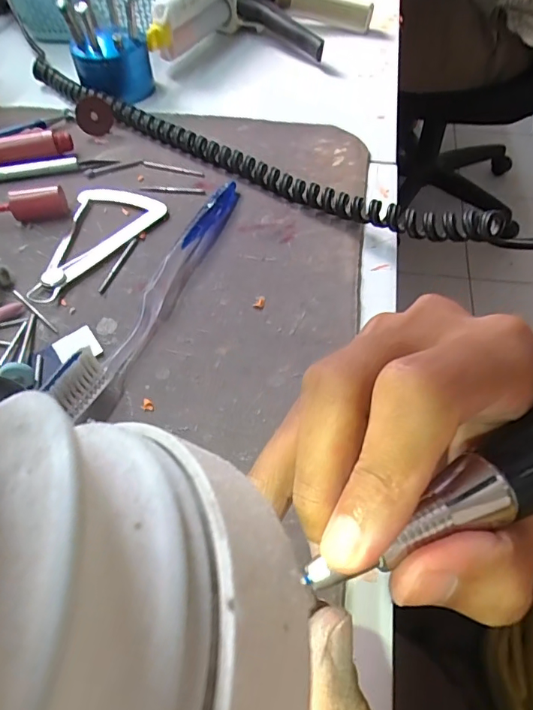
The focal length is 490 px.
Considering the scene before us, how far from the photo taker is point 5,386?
16.1 cm

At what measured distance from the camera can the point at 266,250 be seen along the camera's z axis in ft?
0.911

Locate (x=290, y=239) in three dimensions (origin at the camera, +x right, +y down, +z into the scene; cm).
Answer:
(1.4, -6.7, 28.3)

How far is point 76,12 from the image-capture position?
0.343 meters

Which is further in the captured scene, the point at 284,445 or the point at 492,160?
the point at 492,160

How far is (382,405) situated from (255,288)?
15.8 cm

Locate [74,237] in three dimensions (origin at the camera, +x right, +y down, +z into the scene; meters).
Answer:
(-0.112, -0.069, 0.286)

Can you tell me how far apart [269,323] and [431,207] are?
4.201 ft

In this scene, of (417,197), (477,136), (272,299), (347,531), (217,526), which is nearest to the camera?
(217,526)

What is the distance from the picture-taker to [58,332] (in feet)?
0.802

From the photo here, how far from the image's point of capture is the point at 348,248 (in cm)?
27.7

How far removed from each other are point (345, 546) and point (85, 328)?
0.589ft

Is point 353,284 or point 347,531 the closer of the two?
point 347,531

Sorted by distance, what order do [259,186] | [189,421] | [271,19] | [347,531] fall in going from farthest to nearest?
[271,19]
[259,186]
[189,421]
[347,531]

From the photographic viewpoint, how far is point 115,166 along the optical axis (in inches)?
13.09

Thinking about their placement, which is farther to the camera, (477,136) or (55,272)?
(477,136)

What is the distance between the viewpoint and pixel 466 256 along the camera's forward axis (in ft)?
4.256

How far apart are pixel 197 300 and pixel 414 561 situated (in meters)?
0.177

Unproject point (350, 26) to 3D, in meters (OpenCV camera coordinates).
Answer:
(0.082, -0.318, 0.472)

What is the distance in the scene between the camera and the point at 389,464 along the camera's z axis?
0.109 meters

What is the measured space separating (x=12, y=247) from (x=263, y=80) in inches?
12.94

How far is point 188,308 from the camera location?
0.253 metres

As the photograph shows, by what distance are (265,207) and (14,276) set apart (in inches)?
5.90
